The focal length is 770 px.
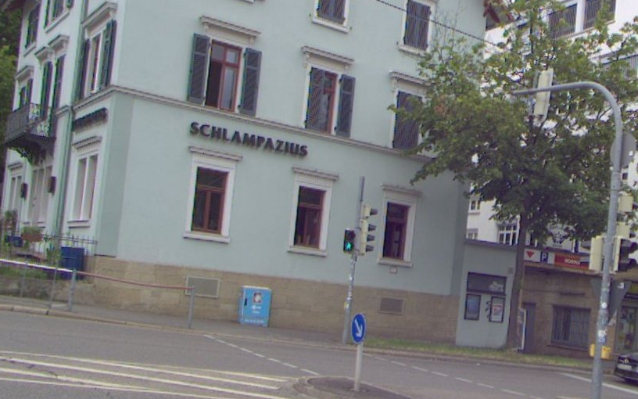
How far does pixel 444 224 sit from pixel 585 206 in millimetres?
5370

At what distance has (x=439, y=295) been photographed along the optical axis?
2598 cm

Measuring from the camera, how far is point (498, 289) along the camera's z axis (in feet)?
88.8

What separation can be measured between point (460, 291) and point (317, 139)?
277 inches

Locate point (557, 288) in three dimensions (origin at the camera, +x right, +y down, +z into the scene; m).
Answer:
(10.41, 3.68, 32.52)

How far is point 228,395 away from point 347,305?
597 inches

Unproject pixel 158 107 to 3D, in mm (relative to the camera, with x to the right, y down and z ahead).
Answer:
(-4258, -2359, 22717)

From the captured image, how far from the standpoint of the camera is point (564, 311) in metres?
32.1

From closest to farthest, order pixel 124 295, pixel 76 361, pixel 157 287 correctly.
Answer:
pixel 76 361
pixel 157 287
pixel 124 295

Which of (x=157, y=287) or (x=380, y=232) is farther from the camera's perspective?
(x=380, y=232)

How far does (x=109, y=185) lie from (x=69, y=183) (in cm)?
427

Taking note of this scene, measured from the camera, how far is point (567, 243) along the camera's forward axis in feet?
92.9

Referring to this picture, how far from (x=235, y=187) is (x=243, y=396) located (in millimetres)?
14126

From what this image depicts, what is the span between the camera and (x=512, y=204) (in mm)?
21595

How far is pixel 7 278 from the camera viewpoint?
21.2m

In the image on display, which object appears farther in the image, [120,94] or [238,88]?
[238,88]

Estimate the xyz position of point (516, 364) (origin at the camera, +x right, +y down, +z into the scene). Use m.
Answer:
(5.49, 4.40, 20.72)

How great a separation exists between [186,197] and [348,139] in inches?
210

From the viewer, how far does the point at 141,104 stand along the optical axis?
887 inches

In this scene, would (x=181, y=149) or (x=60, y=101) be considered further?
(x=60, y=101)

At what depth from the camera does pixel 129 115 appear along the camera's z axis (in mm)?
22332

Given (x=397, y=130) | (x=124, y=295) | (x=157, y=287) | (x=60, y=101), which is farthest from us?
(x=60, y=101)

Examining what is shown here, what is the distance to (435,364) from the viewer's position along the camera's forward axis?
62.6ft
